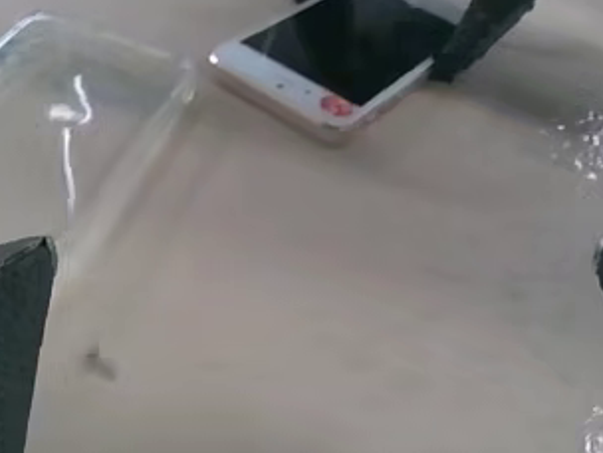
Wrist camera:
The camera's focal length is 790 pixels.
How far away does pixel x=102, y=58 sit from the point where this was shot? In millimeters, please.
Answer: 248
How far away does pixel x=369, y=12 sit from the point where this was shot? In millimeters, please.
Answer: 304
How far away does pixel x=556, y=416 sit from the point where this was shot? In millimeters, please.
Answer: 181
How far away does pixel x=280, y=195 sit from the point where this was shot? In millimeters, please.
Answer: 219
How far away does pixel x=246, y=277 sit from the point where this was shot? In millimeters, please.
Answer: 193
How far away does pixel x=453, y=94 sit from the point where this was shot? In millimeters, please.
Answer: 285
